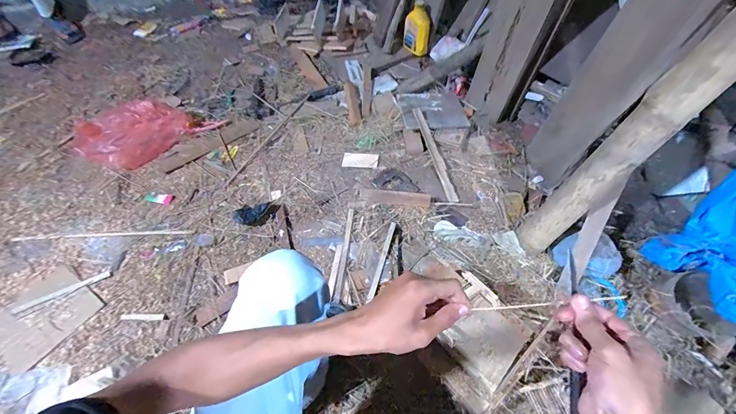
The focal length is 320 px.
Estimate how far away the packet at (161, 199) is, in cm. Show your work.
Edge pixels: (144, 196), (174, 199)
Physical span ≈ 9.7 cm
Span in pixels = √((174 − 144)² + (199 − 196)²) = 30 px
Depth = focal length × physical span ÷ span in pixels = 320 × 9.7 ÷ 30 = 103.5 cm
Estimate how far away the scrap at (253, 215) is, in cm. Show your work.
Edge pixels: (231, 213), (279, 207)
Physical span ≈ 15.5 cm
Span in pixels = √((279 − 231)² + (213 − 207)²) = 48 px
Depth = focal length × physical span ÷ span in pixels = 320 × 15.5 ÷ 48 = 103.3 cm
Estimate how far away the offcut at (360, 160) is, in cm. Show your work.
Edge pixels: (342, 159), (378, 161)
Physical span ≈ 12.8 cm
Span in pixels = √((378 − 342)² + (161 − 159)²) = 36 px
Depth = focal length × physical span ÷ span in pixels = 320 × 12.8 ÷ 36 = 113.8 cm
